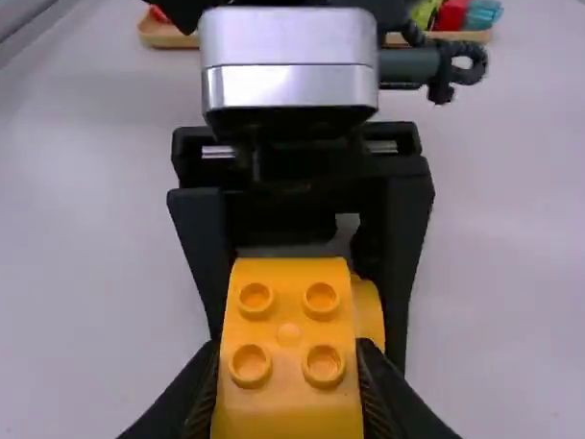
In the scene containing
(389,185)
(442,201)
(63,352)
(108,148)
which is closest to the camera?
(389,185)

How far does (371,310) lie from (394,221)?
3.5 cm

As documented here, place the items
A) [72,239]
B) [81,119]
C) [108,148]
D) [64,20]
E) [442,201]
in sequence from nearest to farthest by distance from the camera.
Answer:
[72,239], [442,201], [108,148], [81,119], [64,20]

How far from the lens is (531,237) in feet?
0.689

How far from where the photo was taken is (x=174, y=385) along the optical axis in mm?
69

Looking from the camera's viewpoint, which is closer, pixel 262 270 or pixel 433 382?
pixel 262 270

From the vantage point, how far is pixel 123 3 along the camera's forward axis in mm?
505

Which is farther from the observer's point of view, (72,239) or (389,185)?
(72,239)

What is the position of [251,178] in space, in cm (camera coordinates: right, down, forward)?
(-1.5, -1.5, 13.8)

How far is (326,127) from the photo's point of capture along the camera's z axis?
10.3 cm

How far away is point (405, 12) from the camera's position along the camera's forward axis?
0.093m

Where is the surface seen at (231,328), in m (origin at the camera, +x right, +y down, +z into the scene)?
(-0.015, 0.028, 0.095)

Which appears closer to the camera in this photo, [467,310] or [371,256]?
[371,256]

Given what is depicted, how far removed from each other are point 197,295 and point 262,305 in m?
0.098

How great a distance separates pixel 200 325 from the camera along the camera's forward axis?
17.3cm

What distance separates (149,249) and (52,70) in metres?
0.273

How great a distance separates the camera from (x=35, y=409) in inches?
5.80

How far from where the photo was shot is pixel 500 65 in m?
0.364

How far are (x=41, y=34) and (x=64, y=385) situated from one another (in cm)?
43.5

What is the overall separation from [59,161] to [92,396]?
17.7 cm

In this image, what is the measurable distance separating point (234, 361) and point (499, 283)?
15.4 centimetres

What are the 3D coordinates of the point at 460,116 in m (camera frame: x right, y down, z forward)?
(0.133, -0.081, 0.298)

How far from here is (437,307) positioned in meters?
0.179
